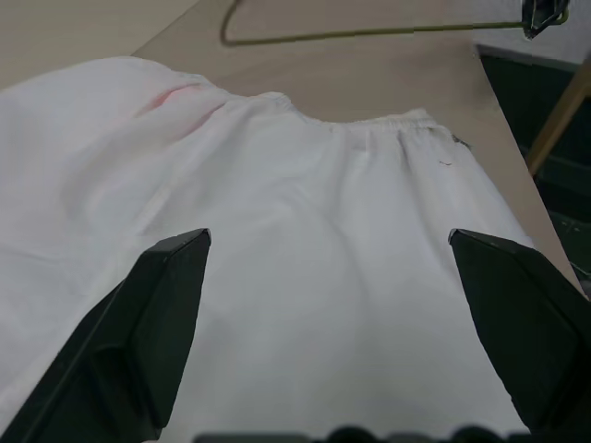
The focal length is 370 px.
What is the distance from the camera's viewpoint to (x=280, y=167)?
235mm

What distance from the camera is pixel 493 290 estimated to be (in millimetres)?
84

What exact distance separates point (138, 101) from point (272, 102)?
10.1cm

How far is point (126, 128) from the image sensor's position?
0.819 feet

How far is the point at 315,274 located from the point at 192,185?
0.092 metres

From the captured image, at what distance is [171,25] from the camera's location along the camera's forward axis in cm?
45.6

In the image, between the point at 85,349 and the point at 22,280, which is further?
the point at 22,280

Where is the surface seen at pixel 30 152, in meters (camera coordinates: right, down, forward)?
(-0.172, -0.045, 0.236)

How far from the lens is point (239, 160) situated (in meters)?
0.236

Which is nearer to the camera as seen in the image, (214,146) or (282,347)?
(282,347)

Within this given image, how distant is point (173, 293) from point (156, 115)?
0.719ft

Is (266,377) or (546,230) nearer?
(266,377)

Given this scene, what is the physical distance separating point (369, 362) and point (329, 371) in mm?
18

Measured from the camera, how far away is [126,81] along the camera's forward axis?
28.6 cm

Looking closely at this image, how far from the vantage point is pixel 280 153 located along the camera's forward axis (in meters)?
0.244

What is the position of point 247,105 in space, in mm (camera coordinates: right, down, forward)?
(-35, -88, 273)

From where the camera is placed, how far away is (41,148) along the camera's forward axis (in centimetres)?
23.8

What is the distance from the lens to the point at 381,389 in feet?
0.486

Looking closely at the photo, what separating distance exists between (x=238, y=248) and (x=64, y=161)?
0.432 feet

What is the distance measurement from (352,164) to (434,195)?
0.057 m

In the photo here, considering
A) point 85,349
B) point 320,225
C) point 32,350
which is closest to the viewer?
point 85,349

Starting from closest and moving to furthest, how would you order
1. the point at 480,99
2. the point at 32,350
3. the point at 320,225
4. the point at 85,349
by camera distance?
the point at 85,349
the point at 32,350
the point at 320,225
the point at 480,99

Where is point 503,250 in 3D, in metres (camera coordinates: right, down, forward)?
(0.047, 0.006, 0.081)
